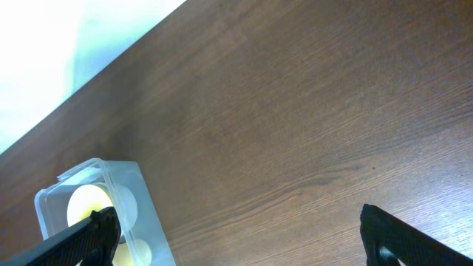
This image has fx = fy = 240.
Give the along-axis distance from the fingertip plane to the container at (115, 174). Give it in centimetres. Roughly 27.7cm.
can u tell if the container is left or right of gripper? For the container, it's left.
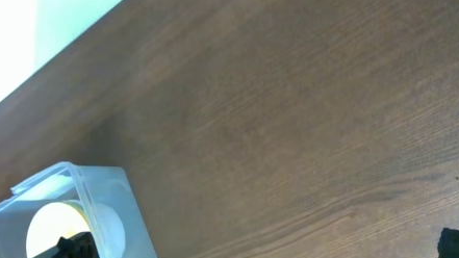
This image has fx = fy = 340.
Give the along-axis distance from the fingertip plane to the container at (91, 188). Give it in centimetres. Roughly 26.8cm.
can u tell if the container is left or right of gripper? For the container, it's left.
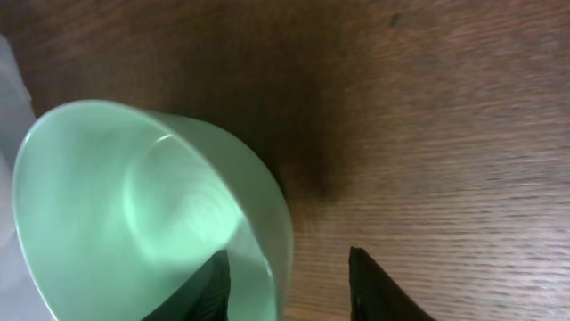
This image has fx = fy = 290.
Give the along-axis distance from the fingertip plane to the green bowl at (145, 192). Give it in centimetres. Roughly 5.3cm.
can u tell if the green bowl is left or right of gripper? For the green bowl, it's left.
